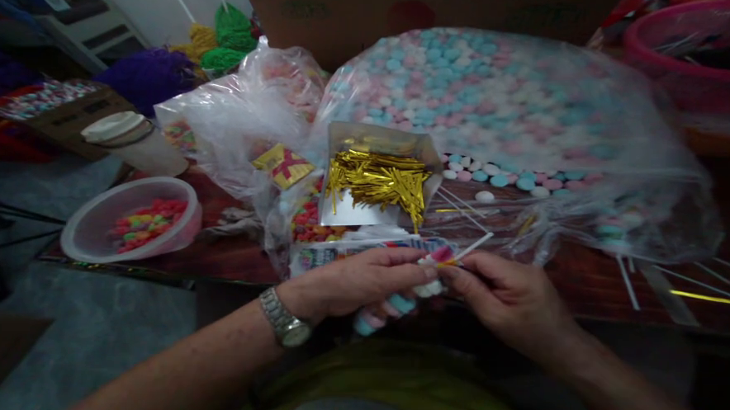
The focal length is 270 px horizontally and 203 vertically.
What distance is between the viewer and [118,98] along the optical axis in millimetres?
1317

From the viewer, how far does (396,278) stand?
23.4 centimetres

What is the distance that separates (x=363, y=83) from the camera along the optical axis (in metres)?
0.414

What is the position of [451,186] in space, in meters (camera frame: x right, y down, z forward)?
(0.146, -0.043, 0.445)

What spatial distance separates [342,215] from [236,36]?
1.865 metres

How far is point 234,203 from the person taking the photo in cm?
44.9

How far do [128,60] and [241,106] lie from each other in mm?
1994

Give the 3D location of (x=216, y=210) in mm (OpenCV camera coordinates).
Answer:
(-245, 9, 445)

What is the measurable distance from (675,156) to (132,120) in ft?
2.519

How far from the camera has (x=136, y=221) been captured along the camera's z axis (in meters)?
0.419

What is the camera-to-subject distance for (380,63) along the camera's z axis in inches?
16.68

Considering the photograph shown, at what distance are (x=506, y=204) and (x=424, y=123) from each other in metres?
0.229

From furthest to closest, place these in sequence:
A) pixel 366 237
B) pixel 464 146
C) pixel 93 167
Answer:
pixel 93 167
pixel 464 146
pixel 366 237

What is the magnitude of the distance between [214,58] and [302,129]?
160.8 cm

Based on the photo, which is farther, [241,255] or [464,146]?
[464,146]

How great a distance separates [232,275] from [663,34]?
0.865 m

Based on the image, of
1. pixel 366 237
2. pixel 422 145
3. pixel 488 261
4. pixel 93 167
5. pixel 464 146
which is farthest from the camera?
pixel 93 167

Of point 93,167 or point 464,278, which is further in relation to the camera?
point 93,167

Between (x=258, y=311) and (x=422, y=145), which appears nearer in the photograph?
(x=258, y=311)

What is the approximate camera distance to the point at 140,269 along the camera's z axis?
1.284 ft

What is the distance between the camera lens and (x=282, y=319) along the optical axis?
0.229m

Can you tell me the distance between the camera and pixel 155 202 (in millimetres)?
429

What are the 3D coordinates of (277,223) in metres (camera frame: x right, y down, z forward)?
(-0.123, 0.033, 0.384)
